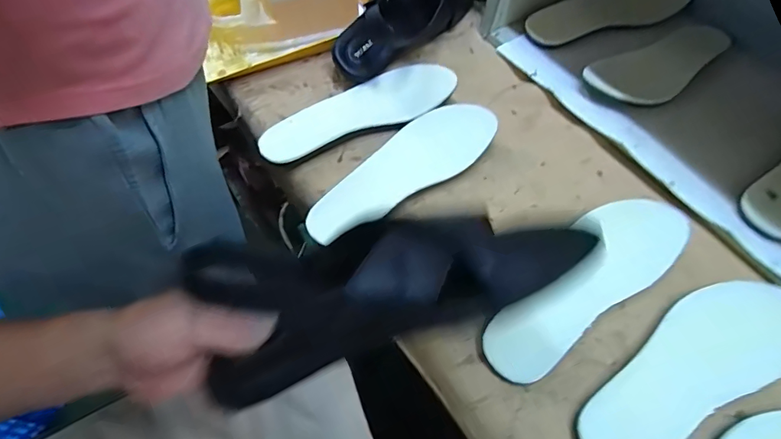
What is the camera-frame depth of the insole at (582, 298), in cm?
41.9
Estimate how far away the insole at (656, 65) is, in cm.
56.0
